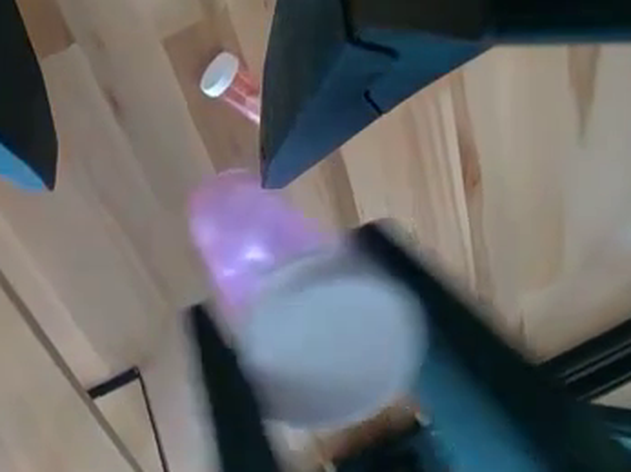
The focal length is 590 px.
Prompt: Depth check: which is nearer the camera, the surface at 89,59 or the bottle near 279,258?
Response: the bottle near 279,258

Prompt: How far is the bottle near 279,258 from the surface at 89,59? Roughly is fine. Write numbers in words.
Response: eleven inches

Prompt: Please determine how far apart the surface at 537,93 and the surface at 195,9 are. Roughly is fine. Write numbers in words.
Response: ten inches

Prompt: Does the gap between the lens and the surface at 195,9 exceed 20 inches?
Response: no

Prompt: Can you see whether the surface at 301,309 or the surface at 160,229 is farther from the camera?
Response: the surface at 160,229

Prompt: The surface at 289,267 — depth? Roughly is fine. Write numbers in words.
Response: four inches

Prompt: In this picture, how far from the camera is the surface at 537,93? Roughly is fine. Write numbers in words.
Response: nineteen inches

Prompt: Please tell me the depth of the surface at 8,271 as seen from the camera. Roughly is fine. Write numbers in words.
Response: fourteen inches

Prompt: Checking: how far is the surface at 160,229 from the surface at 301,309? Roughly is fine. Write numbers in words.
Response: thirteen inches

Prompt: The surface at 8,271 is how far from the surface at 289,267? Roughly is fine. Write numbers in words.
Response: thirteen inches

